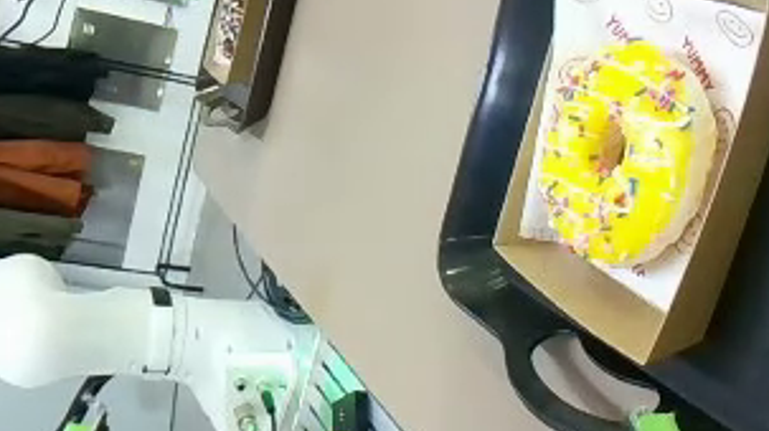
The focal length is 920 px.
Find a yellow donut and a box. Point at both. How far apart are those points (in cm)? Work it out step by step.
Yellow donut: pixel (630, 143), depth ≈ 36.2 cm
Box: pixel (645, 333), depth ≈ 34.7 cm
Gap across the image ≈ 7.6 cm
Depth gap = 36.2 − 34.7 = 1.5 cm
Total distance = √(gap across the image² + depth gap²) = √(7.6² + 1.5²) = 7.7 cm
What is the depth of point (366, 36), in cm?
74.9
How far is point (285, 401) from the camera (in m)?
1.114
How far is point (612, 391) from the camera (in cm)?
38.9
